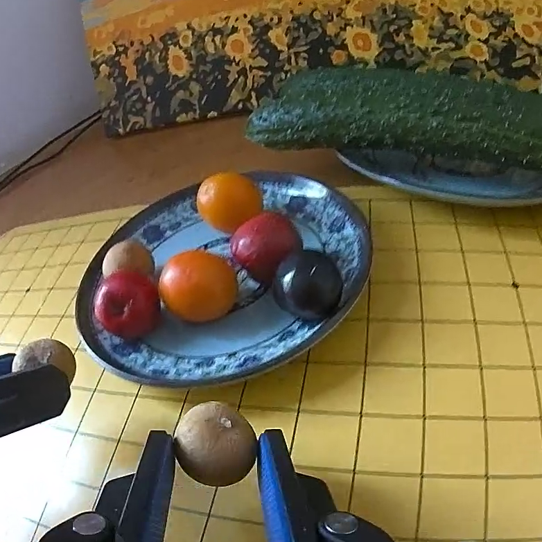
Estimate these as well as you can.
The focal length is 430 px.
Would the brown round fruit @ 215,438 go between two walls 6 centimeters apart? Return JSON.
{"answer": true}
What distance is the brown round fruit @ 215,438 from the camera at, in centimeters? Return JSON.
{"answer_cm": 11.5}
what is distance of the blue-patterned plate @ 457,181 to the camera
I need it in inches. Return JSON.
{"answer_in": 8.1}
